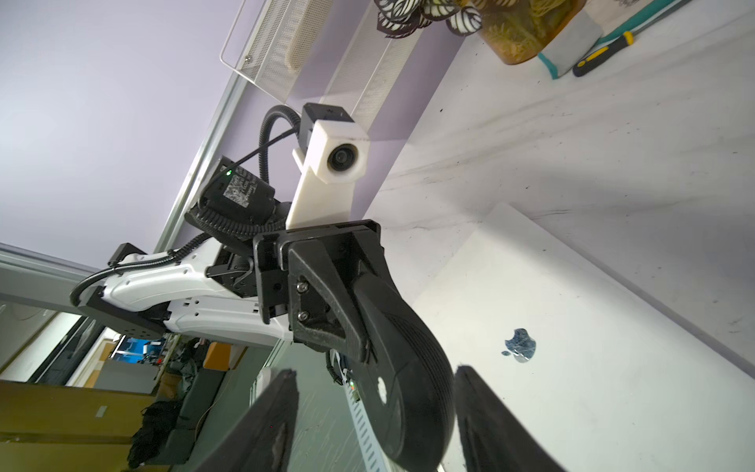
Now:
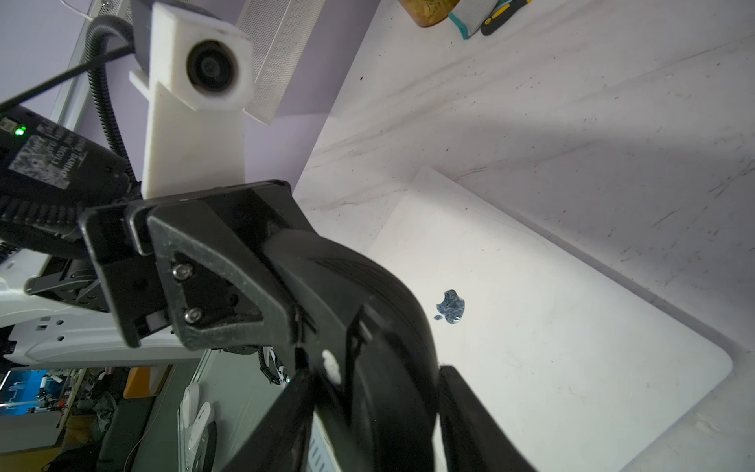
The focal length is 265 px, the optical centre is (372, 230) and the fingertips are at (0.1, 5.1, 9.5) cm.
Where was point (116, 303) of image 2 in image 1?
[263, 295]
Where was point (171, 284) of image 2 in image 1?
[294, 292]
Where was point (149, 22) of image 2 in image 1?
[311, 128]
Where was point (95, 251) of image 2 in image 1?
[258, 261]
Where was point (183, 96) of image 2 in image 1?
[322, 177]
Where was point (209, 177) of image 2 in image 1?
[326, 217]
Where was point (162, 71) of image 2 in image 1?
[313, 162]
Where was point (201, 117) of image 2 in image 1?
[330, 185]
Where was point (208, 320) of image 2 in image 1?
[310, 321]
